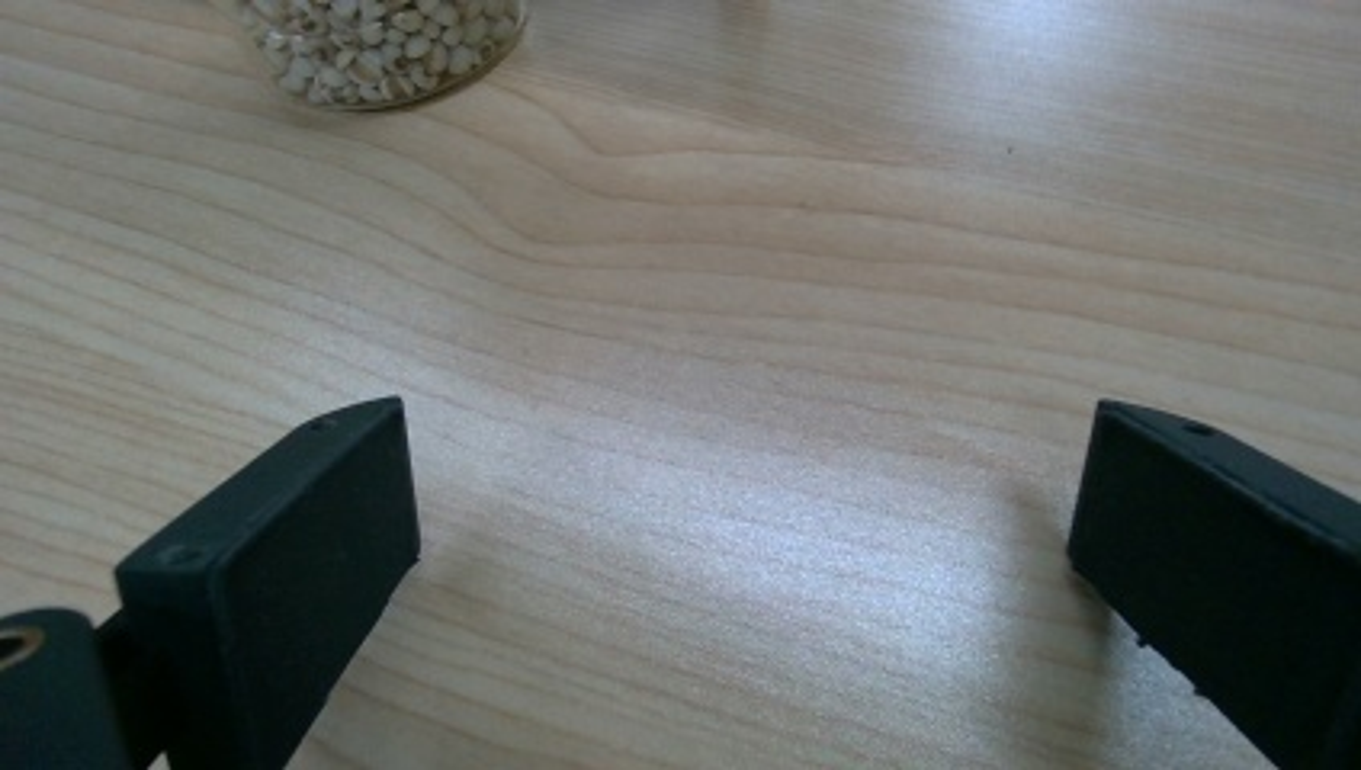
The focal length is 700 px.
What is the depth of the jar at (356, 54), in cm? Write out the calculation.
True size ≈ 4.9 cm
Edge pixels: (261, 54), (505, 54)
Size in pixels = 505 − 261 = 244 px
Depth = focal length × true size ÷ size in pixels = 700 × 4.9 ÷ 244 = 14.1 cm
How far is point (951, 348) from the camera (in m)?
0.116
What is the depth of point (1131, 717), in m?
0.089
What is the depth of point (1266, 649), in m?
0.062
